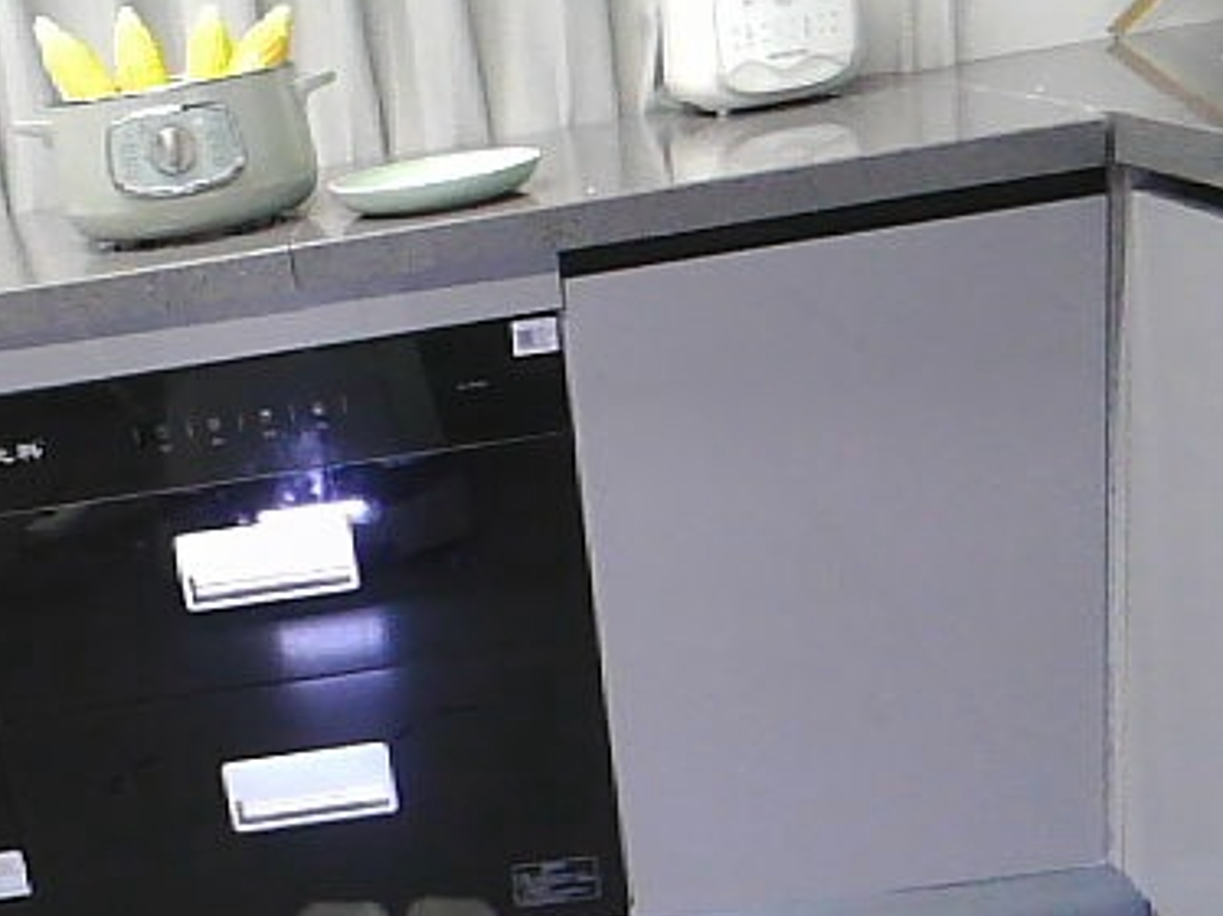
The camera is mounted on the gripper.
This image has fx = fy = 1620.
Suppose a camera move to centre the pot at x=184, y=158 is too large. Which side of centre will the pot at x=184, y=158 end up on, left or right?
right

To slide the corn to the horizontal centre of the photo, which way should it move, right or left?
right

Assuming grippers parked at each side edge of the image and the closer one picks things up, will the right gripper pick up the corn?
no

